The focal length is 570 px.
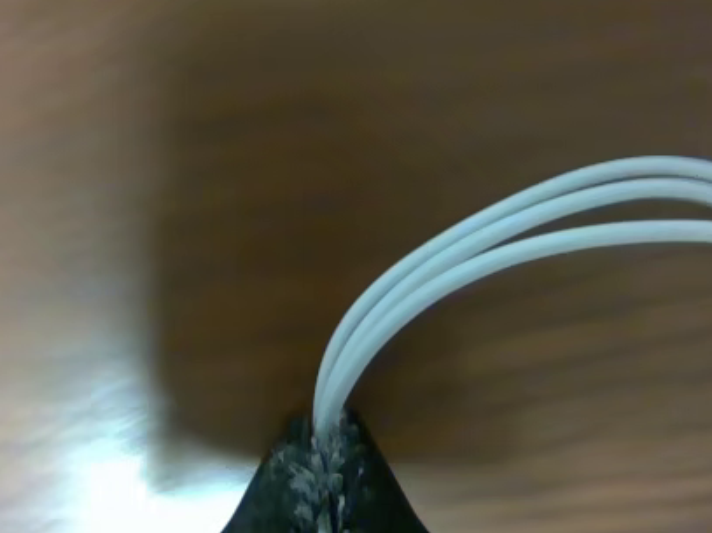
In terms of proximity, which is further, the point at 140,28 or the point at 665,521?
the point at 665,521

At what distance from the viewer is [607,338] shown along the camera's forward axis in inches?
4.17

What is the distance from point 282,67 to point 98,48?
0.03 m

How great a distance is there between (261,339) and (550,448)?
0.06 meters

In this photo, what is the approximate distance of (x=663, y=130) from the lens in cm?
10.0

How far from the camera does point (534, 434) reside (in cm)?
10.8

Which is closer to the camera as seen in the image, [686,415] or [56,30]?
[56,30]

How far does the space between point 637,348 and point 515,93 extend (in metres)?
0.05

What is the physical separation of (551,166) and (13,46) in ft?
0.29

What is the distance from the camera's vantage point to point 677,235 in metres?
0.10

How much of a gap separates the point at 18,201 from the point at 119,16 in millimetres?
34

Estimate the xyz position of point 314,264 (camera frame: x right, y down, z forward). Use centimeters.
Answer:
(-0.7, 0.0, 9.7)

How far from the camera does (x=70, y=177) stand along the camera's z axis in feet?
0.29

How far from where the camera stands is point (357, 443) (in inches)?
3.29

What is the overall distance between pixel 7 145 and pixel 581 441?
4.48 inches

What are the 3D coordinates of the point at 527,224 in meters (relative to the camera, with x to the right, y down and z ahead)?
(0.029, -0.007, 0.100)

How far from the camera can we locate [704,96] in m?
0.10

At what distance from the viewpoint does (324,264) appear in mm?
97

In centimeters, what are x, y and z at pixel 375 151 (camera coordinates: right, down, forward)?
(0.3, -1.9, 9.5)

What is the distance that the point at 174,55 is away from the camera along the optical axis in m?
0.09

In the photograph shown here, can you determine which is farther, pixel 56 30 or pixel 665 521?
pixel 665 521
